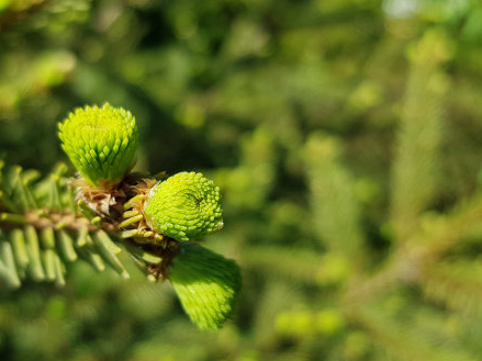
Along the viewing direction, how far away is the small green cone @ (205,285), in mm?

134 mm.

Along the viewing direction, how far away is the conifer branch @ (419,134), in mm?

278 mm.

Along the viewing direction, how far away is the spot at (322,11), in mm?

345 mm.

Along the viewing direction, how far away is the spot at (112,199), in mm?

133 mm.

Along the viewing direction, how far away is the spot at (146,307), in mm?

277 mm.

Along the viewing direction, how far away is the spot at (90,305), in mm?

268 mm.

